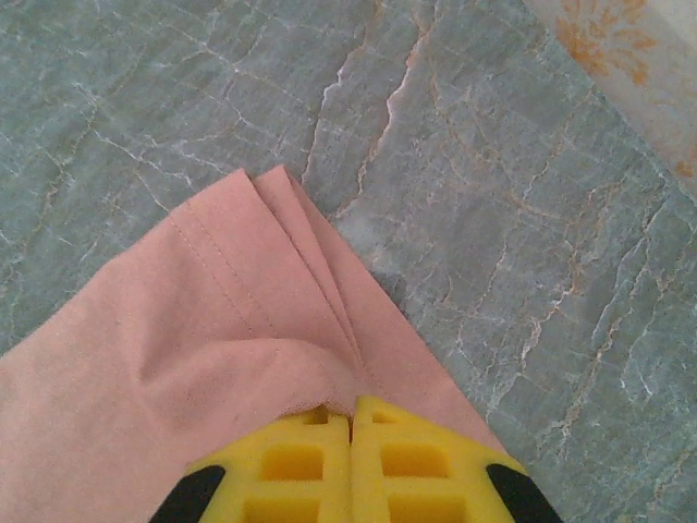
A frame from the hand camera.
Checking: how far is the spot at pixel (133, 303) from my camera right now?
0.131 metres
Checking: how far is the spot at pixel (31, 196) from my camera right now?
0.145 metres
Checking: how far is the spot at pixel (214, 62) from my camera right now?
0.149 metres
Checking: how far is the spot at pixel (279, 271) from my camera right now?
0.132 metres
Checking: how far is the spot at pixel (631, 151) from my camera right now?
0.144 metres
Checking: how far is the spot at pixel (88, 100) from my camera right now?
0.149 metres
